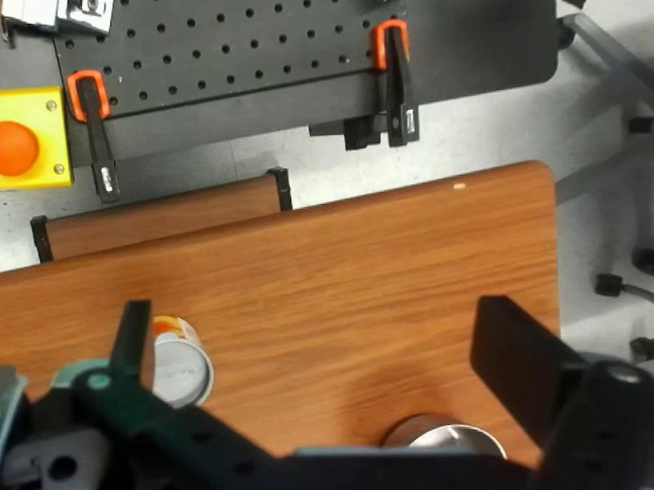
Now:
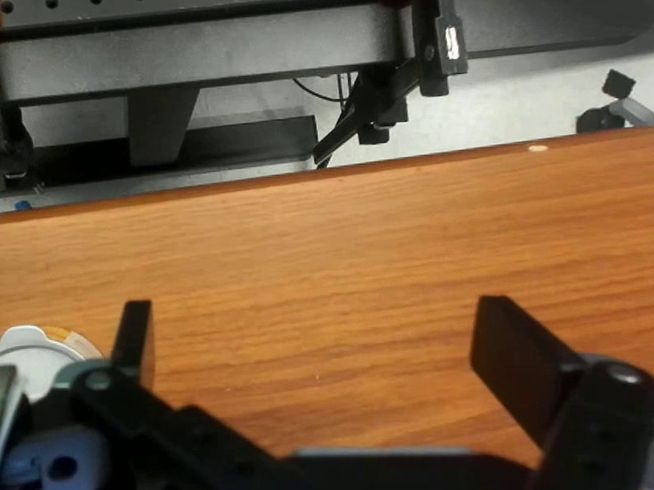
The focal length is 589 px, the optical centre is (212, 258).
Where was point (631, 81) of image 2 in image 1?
out of view
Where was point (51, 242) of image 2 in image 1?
[158, 266]
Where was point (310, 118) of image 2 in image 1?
hidden
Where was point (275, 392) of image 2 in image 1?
[291, 341]
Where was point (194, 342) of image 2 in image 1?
[243, 317]
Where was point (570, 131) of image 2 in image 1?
hidden
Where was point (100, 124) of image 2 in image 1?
hidden
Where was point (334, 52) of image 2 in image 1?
[331, 110]
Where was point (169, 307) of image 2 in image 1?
[229, 298]
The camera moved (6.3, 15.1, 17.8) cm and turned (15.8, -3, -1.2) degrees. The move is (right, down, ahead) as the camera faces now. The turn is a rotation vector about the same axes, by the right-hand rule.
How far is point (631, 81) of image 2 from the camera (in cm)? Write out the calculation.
Same point in image 1: out of view, so can't triangulate
Estimated depth ≈ 117.2 cm
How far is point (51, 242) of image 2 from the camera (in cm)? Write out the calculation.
Same point in image 1: (158, 266)
Lens distortion: small
Corrected for the turn = (158, 266) rotated by (-15.8, 3, 1.2) degrees = (186, 432)
Shift in y = 432 − 242 = 190 px
Pixels from centre = 432 − 258 = 174 px
Depth = (focal length × move down − pixels from centre × move ahead) ÷ shift = (589 × 15.1 − 174 × 17.8) ÷ 190 = (8893.9 − 3097.2) ÷ 190 = 5796.7 ÷ 190 = 30.5 cm
